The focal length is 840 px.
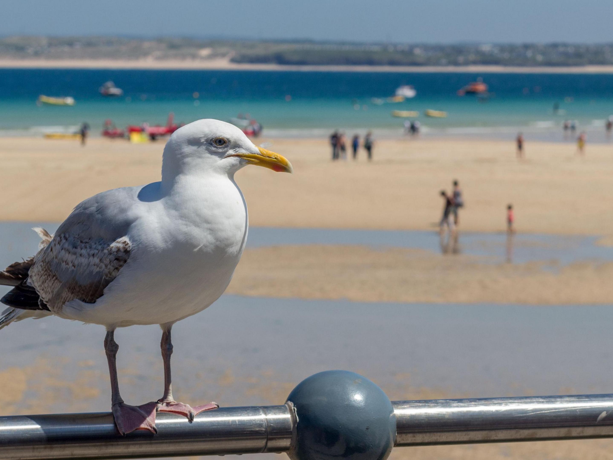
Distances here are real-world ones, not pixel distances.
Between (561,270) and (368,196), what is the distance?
11.5m

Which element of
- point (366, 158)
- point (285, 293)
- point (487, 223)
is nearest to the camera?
point (285, 293)

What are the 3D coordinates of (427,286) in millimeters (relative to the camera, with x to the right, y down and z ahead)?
(2330, 1079, 16288)

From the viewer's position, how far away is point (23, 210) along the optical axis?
24528mm

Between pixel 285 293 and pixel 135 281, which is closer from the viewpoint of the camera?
pixel 135 281

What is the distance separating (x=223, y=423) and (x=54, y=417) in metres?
0.45

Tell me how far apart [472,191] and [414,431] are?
28213 millimetres

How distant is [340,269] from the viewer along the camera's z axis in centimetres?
1777

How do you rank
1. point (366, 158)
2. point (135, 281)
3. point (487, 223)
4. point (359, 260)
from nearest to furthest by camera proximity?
1. point (135, 281)
2. point (359, 260)
3. point (487, 223)
4. point (366, 158)

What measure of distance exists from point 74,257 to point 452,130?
220 feet

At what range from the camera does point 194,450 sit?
232cm

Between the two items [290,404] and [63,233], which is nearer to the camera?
[290,404]

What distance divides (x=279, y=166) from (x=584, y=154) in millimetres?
43295

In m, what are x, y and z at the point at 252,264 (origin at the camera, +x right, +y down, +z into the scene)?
(-1.17, 0.74, 17.95)

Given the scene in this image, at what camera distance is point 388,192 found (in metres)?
29.7

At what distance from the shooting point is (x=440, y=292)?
15827 mm

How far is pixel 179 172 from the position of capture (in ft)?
8.63

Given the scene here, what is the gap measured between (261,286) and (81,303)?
518 inches

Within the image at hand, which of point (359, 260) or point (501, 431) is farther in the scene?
point (359, 260)

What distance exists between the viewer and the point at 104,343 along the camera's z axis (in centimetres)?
300

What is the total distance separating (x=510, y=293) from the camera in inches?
622

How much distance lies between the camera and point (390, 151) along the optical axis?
1788 inches

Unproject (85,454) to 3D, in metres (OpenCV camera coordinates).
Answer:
(-0.61, 0.62, 2.29)
